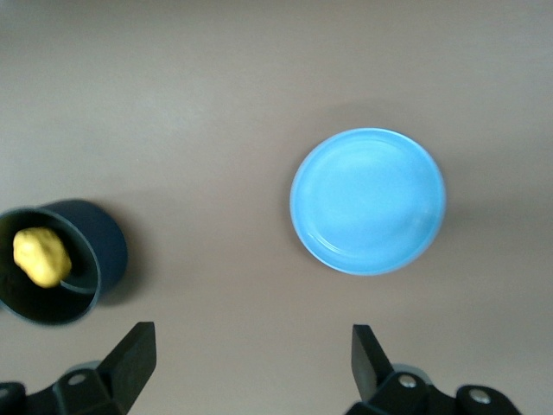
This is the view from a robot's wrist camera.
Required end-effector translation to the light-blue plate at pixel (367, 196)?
13.5 centimetres to the right / 4.2 centimetres up / 29.9 centimetres forward

